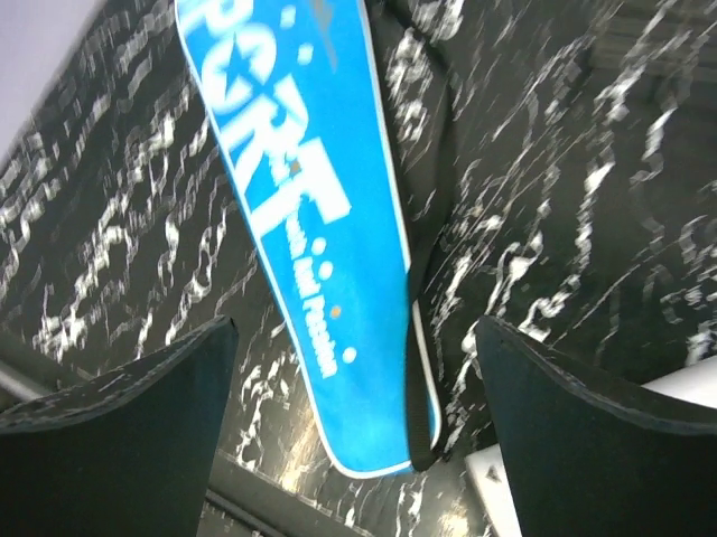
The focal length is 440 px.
Please report the distance between the lens and the spot at (431,422). Somewhere near 33.4 cm.
What depth would a depth sensor at the camera report for the spot at (519,264)? Roughly 38.4 cm.
Give me the range from the camera to the spot at (408,385). Its depth is about 34.0 cm.
Which one is closer up, the spot at (275,349) or the spot at (214,365)? I'd say the spot at (214,365).
